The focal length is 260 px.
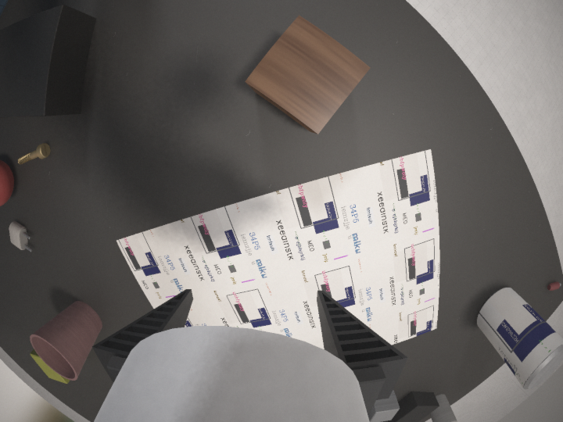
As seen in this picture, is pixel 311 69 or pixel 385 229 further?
pixel 385 229

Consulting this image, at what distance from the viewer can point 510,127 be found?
2.776 ft

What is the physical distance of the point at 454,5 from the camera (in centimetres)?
69.0

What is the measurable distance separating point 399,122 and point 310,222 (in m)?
0.11

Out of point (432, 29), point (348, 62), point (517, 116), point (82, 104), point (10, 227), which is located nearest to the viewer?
point (348, 62)

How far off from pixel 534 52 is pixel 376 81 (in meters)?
1.48

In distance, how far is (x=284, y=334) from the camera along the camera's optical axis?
253mm

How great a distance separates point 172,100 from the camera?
18.2cm

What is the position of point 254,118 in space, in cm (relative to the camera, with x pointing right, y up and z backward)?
(-2.0, 6.9, -18.7)

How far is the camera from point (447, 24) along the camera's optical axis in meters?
0.73

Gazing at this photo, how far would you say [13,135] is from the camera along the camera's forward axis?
184 mm

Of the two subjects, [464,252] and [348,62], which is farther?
[464,252]

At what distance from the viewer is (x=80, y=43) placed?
148 millimetres

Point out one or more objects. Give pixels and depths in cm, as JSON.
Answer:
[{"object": "cup", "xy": [68, 339], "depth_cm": 19.4}, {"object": "can", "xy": [521, 337], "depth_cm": 17.0}, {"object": "block", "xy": [307, 75], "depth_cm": 13.1}, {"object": "plug", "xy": [19, 236], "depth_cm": 20.9}, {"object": "box", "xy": [415, 407], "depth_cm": 27.3}, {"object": "bolt", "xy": [40, 152], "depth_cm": 17.8}]

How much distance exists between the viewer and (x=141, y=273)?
0.23 m

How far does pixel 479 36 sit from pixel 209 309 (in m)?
1.34

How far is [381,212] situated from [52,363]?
40.4cm

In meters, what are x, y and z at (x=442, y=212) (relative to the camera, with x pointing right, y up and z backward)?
(0.145, -0.001, -0.208)
